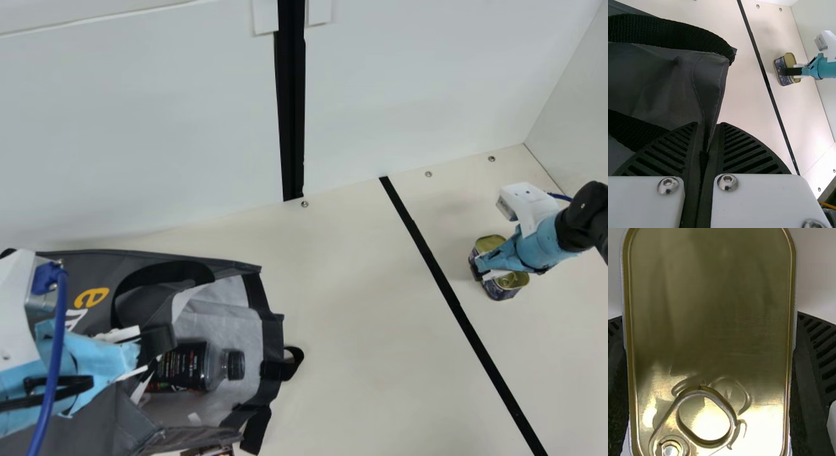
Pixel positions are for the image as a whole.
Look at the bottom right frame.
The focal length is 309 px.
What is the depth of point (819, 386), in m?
0.08
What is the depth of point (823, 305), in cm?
15.0
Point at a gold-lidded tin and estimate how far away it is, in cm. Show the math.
Position in the image: (710, 294)
Edges: (624, 344), (794, 344)
Span in the image = 794 - 624 = 170 px
Actual span ≈ 5.2 cm
Depth = focal length × actual span / span in the image = 309 × 5.2 / 170 = 9.5 cm
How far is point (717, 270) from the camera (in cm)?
9.2
